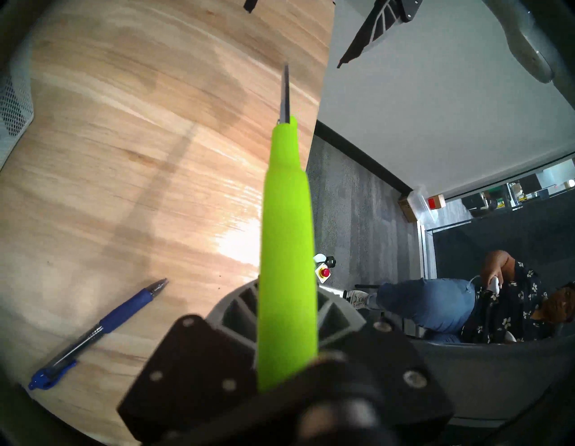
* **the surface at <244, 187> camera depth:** 22cm
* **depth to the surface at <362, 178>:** 169cm
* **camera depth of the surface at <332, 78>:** 112cm
